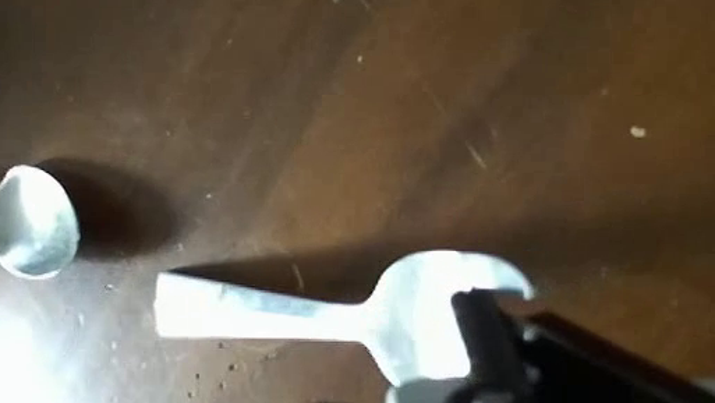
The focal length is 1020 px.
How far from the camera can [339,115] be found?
10.86 inches

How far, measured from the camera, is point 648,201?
23.1cm

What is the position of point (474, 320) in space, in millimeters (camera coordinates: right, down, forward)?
(18, 18, 156)

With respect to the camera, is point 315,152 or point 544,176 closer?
point 544,176

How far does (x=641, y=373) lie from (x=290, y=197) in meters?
0.16

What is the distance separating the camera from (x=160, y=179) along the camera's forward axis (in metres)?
0.31

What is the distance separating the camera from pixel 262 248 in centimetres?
28.7

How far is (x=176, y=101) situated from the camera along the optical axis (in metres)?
0.31

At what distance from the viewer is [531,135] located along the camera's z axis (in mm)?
246

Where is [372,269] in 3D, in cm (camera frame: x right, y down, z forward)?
(0.4, 1.8, 26.9)

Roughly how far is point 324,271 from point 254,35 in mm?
70

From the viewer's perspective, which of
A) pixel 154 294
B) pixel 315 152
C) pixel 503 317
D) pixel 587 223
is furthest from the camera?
pixel 154 294

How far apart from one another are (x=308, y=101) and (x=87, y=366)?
0.380 feet

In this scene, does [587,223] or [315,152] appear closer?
[587,223]

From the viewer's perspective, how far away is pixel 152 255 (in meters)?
0.31

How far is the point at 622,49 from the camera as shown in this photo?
23.6cm

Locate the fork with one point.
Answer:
(272, 311)

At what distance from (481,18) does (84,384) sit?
17.1 centimetres
